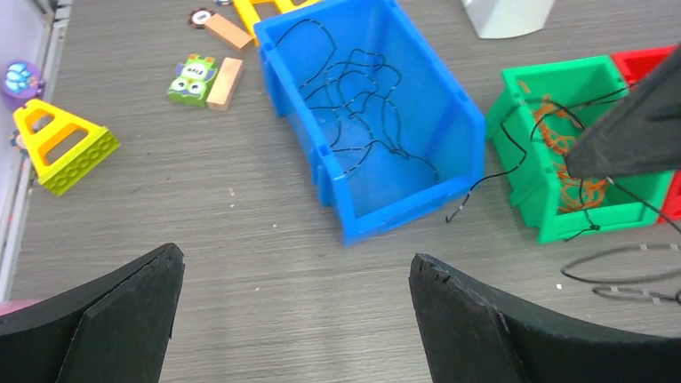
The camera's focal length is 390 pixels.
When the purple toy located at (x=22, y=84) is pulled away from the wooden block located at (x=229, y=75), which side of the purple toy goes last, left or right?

right

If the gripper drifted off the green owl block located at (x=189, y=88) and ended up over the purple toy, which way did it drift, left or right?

left

